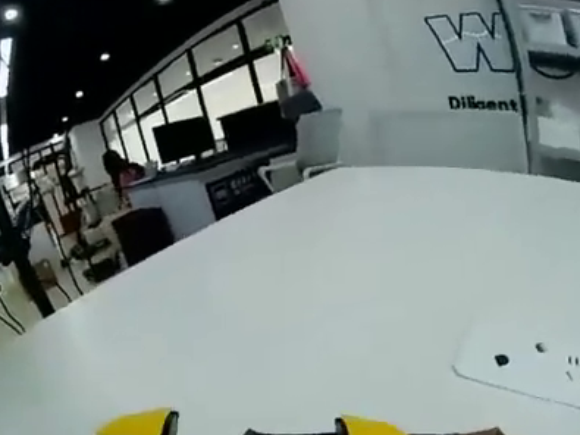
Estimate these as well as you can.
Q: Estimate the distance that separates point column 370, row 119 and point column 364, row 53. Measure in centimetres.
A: Straight line: 157.7 cm.
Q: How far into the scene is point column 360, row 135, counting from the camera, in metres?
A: The depth is 2.323 m.
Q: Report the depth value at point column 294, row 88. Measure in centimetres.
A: Roughly 226.8 cm from the viewpoint.
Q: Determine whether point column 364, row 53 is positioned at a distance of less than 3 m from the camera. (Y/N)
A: Y
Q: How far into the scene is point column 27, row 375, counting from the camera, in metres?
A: That's 0.202 m.
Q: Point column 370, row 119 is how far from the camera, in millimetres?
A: Point column 370, row 119 sits about 864 mm away.
